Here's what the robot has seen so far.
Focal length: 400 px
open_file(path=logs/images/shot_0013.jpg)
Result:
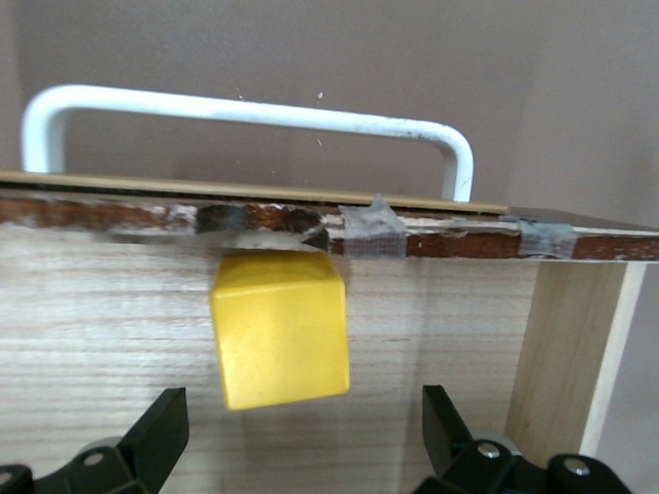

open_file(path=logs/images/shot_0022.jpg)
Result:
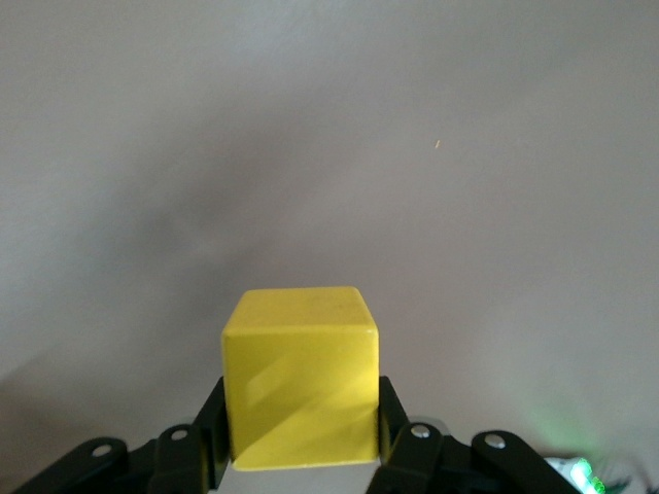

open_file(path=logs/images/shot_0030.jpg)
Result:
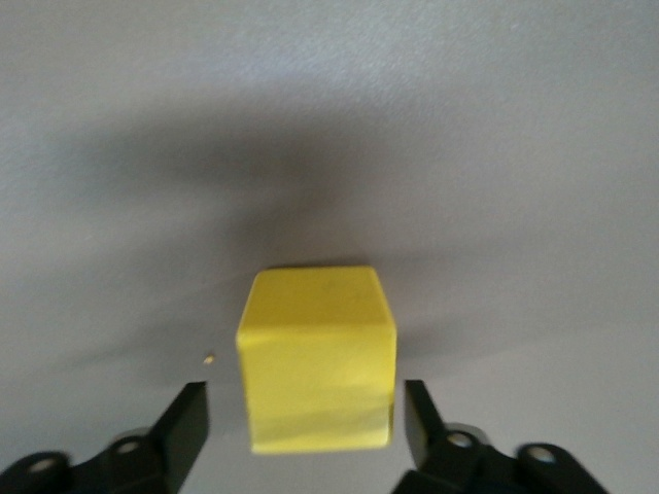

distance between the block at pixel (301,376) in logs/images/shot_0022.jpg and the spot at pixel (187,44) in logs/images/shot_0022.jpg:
29 cm
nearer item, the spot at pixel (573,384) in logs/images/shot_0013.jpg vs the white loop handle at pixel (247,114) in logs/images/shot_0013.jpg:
the white loop handle at pixel (247,114) in logs/images/shot_0013.jpg
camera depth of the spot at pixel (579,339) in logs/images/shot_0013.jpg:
19 cm
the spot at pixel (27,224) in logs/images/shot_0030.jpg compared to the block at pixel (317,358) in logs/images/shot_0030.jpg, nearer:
the block at pixel (317,358) in logs/images/shot_0030.jpg
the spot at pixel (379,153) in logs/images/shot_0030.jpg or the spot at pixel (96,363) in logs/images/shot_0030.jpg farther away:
the spot at pixel (96,363) in logs/images/shot_0030.jpg
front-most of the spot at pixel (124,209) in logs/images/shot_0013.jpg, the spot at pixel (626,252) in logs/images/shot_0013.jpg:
the spot at pixel (124,209) in logs/images/shot_0013.jpg
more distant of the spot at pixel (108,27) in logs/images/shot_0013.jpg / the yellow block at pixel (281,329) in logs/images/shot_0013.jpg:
the spot at pixel (108,27) in logs/images/shot_0013.jpg
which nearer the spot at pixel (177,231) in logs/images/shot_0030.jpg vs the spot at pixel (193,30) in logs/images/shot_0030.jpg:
the spot at pixel (193,30) in logs/images/shot_0030.jpg
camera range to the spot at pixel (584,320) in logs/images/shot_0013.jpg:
19 cm
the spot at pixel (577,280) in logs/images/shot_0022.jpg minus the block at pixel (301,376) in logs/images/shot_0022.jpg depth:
33 cm
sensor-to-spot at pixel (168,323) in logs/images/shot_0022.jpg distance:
41 cm
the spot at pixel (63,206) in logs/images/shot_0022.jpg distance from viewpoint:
34 cm
